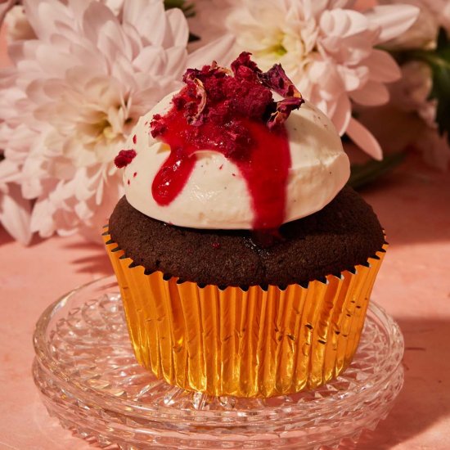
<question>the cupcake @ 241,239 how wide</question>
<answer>Close to 6.6cm.</answer>
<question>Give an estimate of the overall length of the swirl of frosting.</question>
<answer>I'd put the swirl of frosting at 5.4cm.</answer>
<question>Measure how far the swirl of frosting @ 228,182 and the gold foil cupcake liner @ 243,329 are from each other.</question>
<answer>Around 3.8cm, point to point.</answer>
